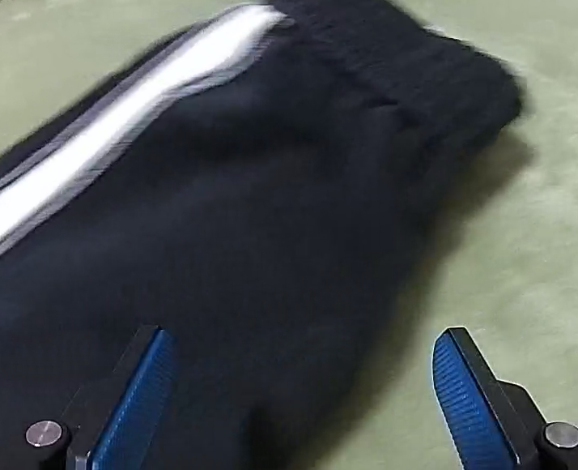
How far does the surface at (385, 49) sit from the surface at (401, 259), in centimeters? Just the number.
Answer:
9.3
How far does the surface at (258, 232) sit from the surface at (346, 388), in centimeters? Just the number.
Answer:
7.0
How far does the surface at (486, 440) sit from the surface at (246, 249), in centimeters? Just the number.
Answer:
13.1
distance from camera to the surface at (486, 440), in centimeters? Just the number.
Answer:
8.3
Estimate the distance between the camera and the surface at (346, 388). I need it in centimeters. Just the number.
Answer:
17.6
